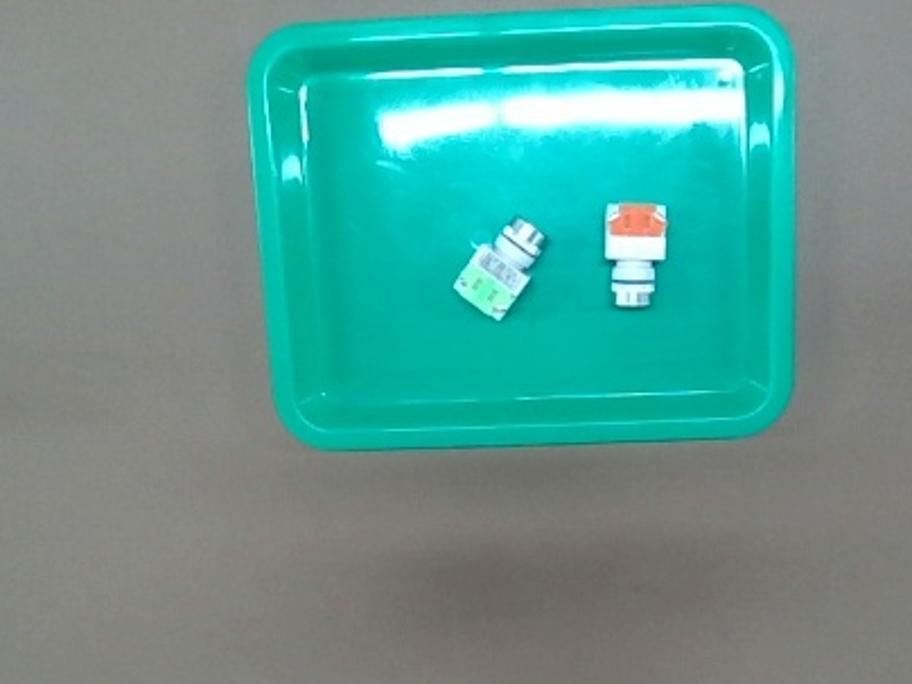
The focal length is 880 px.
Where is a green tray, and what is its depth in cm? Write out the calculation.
Position in the image: (409, 136)
Endpoints: (259, 241), (794, 217)
Size in pixels = √((794 − 259)² + (241 − 217)²) = 536 px
Real size ≈ 33.1 cm
Distance = focal length × real size / size in pixels = 880 × 33.1 / 536 = 54.3 cm
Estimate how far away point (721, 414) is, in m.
0.56
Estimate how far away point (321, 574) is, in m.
0.61
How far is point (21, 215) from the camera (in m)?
0.57
